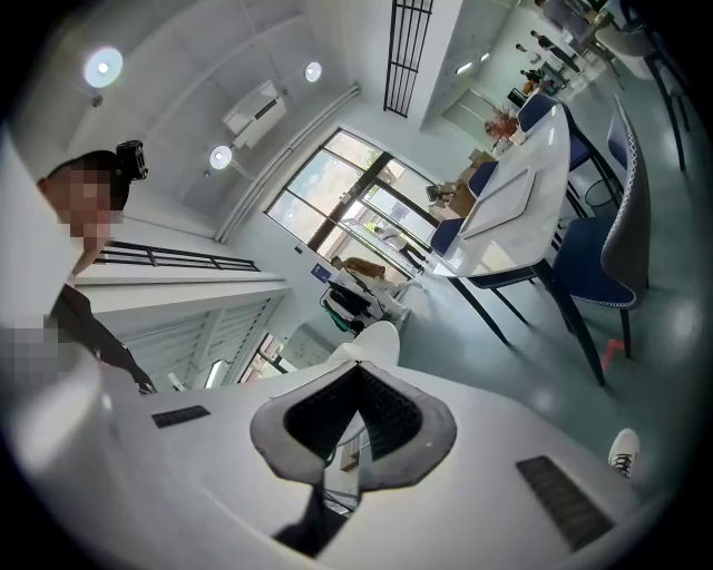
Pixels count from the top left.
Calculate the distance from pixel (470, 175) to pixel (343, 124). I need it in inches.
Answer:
144.6 inches
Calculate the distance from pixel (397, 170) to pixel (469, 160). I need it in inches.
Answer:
82.3 inches
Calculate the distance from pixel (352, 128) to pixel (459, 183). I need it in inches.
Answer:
126.9 inches
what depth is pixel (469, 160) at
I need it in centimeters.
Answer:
359.5 centimeters
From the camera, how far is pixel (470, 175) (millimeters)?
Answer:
3131 millimeters
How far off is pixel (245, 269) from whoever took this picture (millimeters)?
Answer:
3449 millimeters
